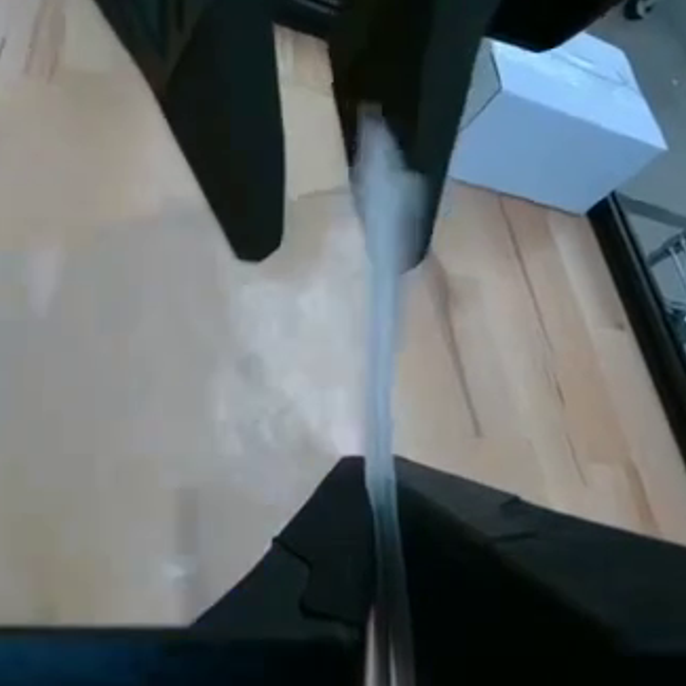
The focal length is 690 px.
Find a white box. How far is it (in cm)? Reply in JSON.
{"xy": [558, 136], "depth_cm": 45.5}
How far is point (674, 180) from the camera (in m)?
2.478
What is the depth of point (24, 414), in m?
0.269
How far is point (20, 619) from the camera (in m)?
0.237
